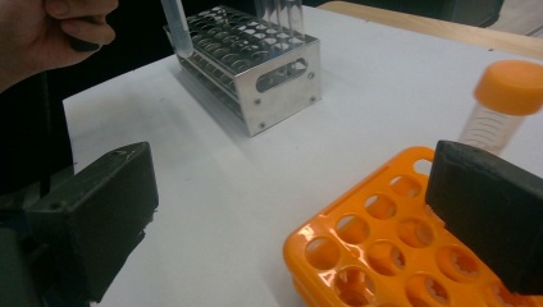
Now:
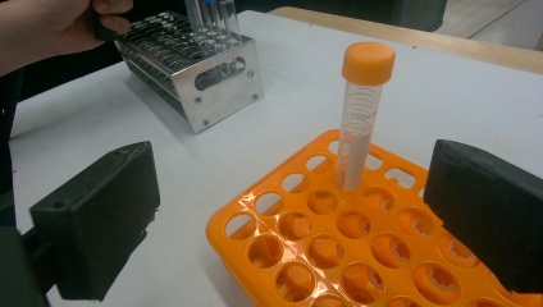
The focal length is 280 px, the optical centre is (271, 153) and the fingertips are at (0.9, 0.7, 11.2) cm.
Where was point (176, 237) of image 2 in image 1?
[237, 248]
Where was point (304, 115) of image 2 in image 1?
[367, 122]
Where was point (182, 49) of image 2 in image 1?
[242, 47]
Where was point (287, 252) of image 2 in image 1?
[381, 291]
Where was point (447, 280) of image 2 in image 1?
out of view
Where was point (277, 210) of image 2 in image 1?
[358, 234]
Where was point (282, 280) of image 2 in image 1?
out of view
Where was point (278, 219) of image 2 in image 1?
[365, 248]
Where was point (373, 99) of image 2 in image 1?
[503, 126]
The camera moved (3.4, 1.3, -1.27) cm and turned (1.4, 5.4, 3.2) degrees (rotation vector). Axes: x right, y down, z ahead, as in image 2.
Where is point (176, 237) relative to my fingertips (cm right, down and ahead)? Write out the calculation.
In image 1: (237, 248)
Lens distortion: small
Without the rotation = (237, 248) rotated by (-1.4, -5.4, -3.2) degrees = (215, 260)
Disparity in x = 215 - 176 = 39 px
Pixels from centre = 215 - 271 = -56 px
Depth = (focal length * move right - pixels from centre * move ahead) / disparity = (280 * 3.4 - (-56) * (-1.27)) / 39 = (952 - 71.12) / 39 = 880.88 / 39 = 22.6 cm
Right of the camera = (x - centre x) * depth / focal length = (176 - 271) * 22.6 / 280 = -7.7 cm
Down from the camera = (y - centre y) * depth / focal length = (237 - 153) * 22.6 / 280 = 6.8 cm
From the fingertips = (right, down, depth) - fingertips = (-7.7, 6.8, 22.6) - (0.9, 0.7, 11.2) = (-8.6, 6.1, 11.4) cm
Is that point where the fingertips would close? no
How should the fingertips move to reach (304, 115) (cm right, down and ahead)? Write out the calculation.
In image 1: (367, 122)
Lens distortion: small
Without the rotation = (367, 122) rotated by (-1.4, -5.4, -3.2) degrees = (337, 125)
Disparity in x = 337 - 304 = 33 px
Pixels from centre = 337 - 271 = 66 px
Depth = (focal length * move right - pixels from centre * move ahead) / disparity = (280 * 3.4 - 66 * (-1.27)) / 33 = (952 - (-83.82)) / 33 = 1035.82 / 33 = 31.4 cm
Right of the camera = (x - centre x) * depth / focal length = (304 - 271) * 31.4 / 280 = 3.7 cm
Down from the camera = (y - centre y) * depth / focal length = (115 - 153) * 31.4 / 280 = -4.3 cm
From the fingertips = (right, down, depth) - fingertips = (3.7, -4.3, 31.4) - (0.9, 0.7, 11.2) = (2.8, -5.0, 20.2) cm
Is that point where the fingertips would close? no
